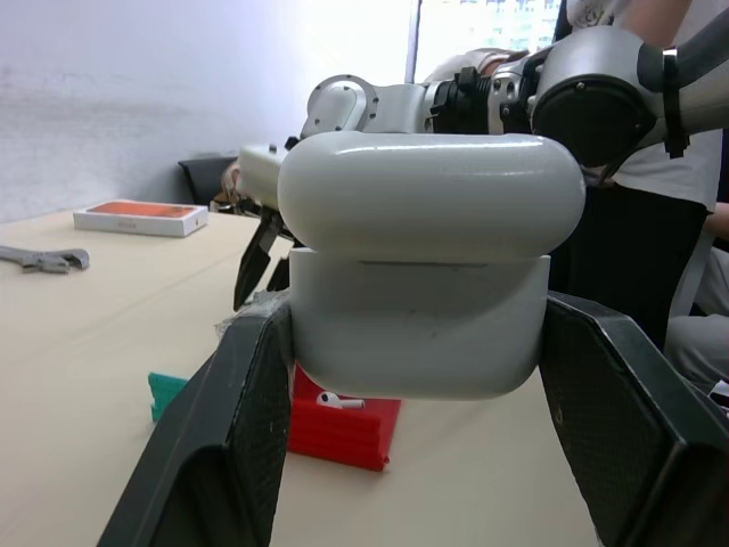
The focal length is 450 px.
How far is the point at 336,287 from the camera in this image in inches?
3.42

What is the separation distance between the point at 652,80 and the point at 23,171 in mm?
928

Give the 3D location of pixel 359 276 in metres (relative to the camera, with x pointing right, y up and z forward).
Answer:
(0.001, 0.000, 0.086)

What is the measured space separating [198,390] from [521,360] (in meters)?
0.06

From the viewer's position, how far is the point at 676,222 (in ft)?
2.92

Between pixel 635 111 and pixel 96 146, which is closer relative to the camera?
pixel 635 111

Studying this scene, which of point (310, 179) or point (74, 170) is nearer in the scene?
point (310, 179)

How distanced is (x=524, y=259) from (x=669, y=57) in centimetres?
27.7

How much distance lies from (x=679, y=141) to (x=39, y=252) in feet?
2.21

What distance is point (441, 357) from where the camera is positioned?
0.09 metres

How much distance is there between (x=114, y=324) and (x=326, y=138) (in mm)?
412

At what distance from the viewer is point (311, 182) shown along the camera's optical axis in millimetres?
73

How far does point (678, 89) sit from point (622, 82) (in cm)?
3.9

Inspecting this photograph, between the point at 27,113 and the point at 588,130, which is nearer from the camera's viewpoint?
the point at 588,130

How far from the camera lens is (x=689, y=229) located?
0.89 m

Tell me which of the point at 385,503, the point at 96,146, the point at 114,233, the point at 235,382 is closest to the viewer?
the point at 235,382

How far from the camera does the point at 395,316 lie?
0.285 feet

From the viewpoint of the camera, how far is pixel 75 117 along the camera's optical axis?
0.88m

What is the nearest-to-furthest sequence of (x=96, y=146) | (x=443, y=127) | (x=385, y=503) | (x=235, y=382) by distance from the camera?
(x=235, y=382) < (x=385, y=503) < (x=443, y=127) < (x=96, y=146)

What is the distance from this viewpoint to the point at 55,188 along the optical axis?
33.33 inches

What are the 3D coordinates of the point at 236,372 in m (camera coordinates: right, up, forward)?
(-0.018, -0.014, 0.067)

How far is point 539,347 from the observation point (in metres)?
0.09

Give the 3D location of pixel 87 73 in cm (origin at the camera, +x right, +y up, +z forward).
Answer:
(-53.8, 40.8, 89.2)
